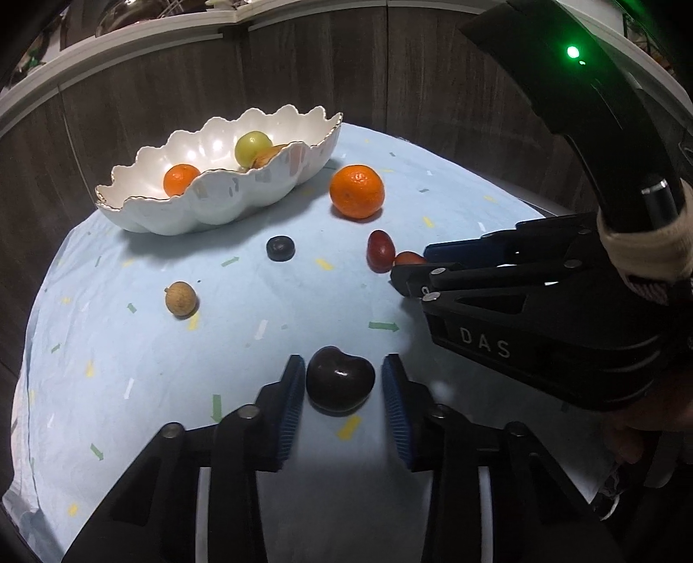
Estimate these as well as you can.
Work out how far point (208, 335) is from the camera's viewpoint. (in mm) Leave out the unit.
142

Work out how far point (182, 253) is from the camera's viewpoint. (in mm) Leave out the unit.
195

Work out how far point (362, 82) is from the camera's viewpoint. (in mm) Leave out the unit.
384

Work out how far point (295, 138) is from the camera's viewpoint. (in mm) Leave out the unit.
307

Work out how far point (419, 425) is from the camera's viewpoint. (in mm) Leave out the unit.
73

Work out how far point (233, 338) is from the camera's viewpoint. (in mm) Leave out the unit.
141

